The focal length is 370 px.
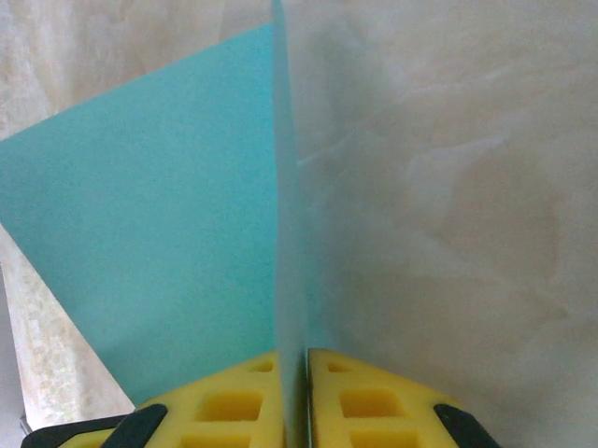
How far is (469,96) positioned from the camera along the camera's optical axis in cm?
7.4

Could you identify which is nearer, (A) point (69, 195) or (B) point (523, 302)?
(B) point (523, 302)

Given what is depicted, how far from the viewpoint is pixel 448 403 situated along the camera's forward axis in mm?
64

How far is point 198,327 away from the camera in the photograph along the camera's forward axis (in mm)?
108

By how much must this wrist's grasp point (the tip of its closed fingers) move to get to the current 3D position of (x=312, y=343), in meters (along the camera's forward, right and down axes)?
(0.020, 0.003, 0.000)

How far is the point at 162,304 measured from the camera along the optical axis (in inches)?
4.22

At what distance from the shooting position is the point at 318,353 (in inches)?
3.36

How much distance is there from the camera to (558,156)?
6.5cm

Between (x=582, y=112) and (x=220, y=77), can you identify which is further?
(x=220, y=77)

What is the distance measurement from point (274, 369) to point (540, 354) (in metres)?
0.05

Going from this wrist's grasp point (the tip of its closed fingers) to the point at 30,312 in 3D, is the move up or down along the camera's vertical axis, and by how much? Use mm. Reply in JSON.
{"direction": "down", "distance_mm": 59}

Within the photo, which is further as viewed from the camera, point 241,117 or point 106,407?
point 106,407

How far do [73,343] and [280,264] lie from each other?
0.29 metres

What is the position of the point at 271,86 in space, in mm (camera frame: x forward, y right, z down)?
(93, -7, -36)

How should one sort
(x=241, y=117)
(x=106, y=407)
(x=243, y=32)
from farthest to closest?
(x=106, y=407) > (x=243, y=32) > (x=241, y=117)

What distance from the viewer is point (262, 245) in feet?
0.32

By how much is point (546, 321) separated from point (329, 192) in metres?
0.06

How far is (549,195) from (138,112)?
0.327 feet

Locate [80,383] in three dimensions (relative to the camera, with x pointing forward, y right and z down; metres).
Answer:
(0.303, -0.182, 0.130)

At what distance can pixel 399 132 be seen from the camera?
0.279 ft

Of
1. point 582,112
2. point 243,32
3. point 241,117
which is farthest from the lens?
point 243,32

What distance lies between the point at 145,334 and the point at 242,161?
6.0 cm

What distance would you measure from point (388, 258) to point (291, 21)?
0.230ft

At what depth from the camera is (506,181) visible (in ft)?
0.23

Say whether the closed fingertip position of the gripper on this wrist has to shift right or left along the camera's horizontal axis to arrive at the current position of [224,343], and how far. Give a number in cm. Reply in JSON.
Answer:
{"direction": "left", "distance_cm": 2.3}

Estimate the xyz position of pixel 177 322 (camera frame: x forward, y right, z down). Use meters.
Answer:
(0.108, -0.036, 0.028)

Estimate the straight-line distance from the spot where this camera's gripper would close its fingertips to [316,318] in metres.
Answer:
0.02
